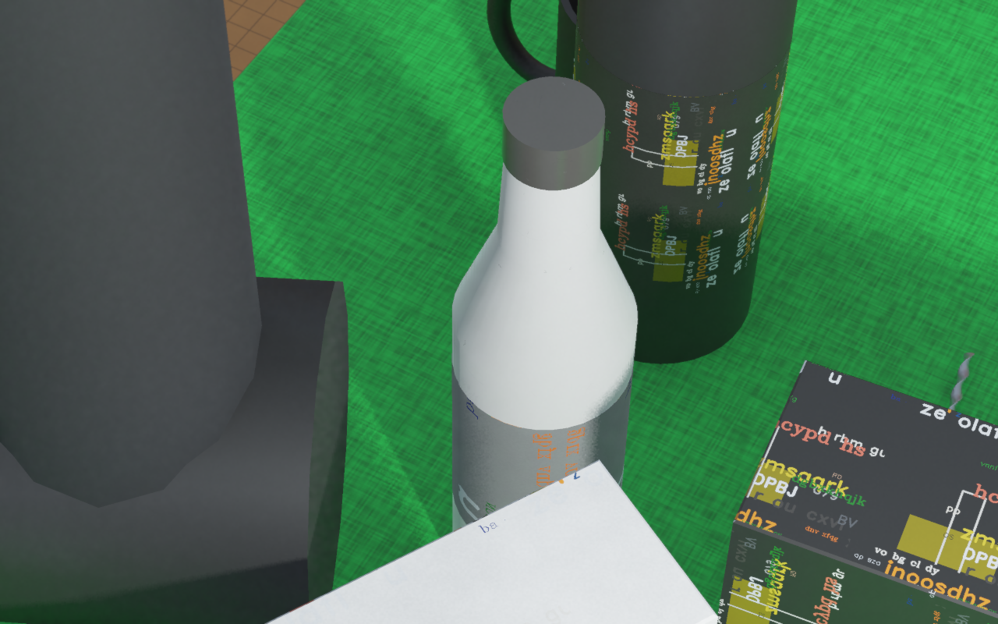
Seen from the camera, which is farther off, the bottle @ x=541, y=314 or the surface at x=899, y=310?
surface at x=899, y=310

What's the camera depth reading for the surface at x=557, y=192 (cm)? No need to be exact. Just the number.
69

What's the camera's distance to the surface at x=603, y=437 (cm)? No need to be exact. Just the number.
77

